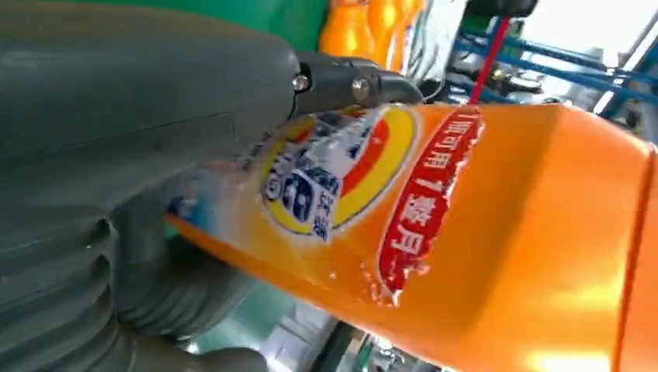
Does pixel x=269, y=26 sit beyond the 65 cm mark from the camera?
No

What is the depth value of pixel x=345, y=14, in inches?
15.8 in, roughly.

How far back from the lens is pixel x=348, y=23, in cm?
40.7 cm.

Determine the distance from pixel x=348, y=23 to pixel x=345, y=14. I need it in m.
Looks like 0.011 m.

